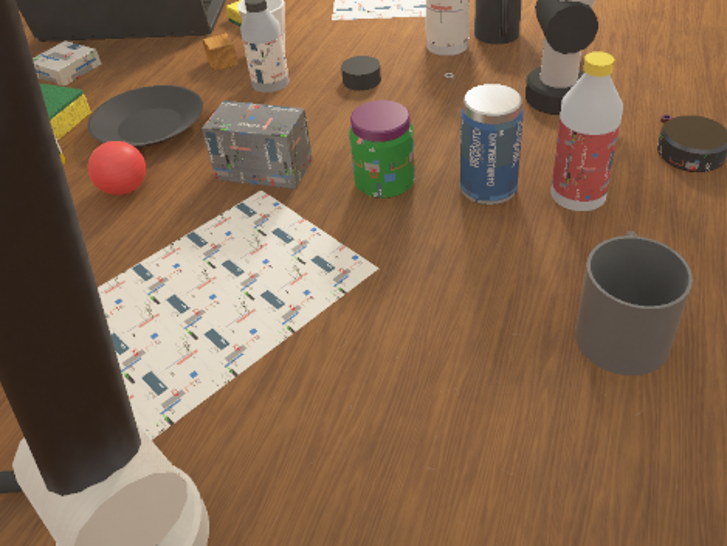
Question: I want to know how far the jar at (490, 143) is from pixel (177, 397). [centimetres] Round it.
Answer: 41 cm.

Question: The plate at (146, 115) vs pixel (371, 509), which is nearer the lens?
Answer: Pixel (371, 509).

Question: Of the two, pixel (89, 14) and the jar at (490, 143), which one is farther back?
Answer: Pixel (89, 14).

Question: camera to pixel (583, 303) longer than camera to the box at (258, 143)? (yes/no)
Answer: No.

